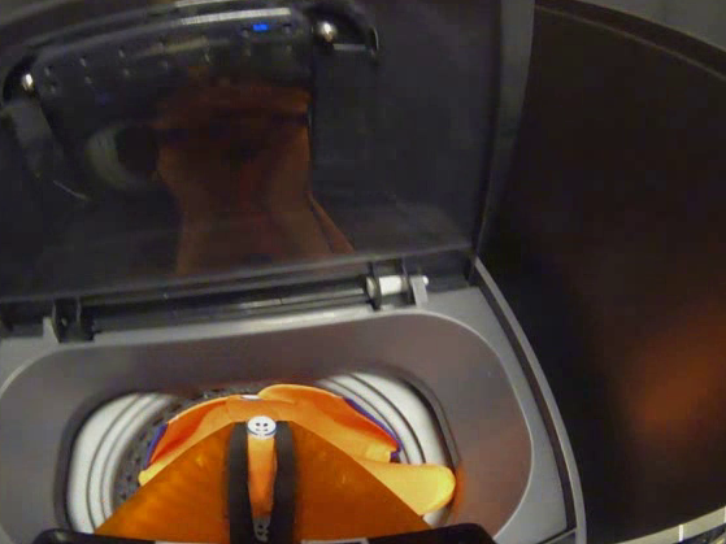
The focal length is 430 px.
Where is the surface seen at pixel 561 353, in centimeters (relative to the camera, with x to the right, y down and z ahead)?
(16.3, 7.4, 31.1)

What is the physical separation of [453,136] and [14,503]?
43.8 cm

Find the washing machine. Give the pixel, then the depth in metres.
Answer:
[17,425], 0.226 metres

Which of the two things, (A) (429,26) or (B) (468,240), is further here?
(B) (468,240)

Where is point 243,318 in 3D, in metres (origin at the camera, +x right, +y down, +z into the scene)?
(-0.086, 0.040, 0.302)

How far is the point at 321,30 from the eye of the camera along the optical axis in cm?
19.6

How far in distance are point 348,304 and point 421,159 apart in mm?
132

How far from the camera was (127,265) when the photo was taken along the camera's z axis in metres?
0.27

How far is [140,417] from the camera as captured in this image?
313 mm

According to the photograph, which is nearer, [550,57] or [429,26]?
[429,26]

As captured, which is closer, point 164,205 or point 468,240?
point 164,205

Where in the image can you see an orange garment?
(316, 482)

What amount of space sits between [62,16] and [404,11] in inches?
7.49

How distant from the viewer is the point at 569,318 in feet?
0.99

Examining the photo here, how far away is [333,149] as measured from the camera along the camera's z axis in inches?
9.99

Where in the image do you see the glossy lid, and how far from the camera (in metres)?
(199, 151), 0.228 metres

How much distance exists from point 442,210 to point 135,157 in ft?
0.71

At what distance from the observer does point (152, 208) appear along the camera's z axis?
24.5 cm

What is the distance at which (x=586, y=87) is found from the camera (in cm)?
22.1

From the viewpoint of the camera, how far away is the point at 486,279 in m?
0.33
